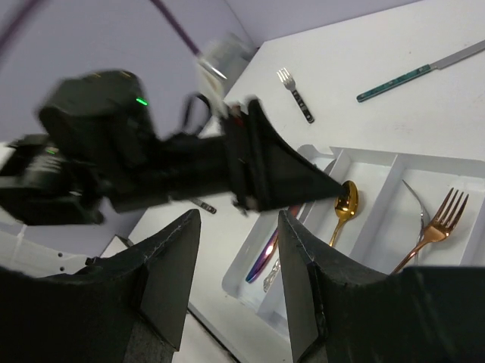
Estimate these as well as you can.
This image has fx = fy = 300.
Guess how far the iridescent purple utensil near <266, 256> is from the lens. In m, please.

0.448

For alignment with the iridescent purple utensil near <266, 256>, what lateral step should the arm take, in m? Use signs: + is left.

-0.031

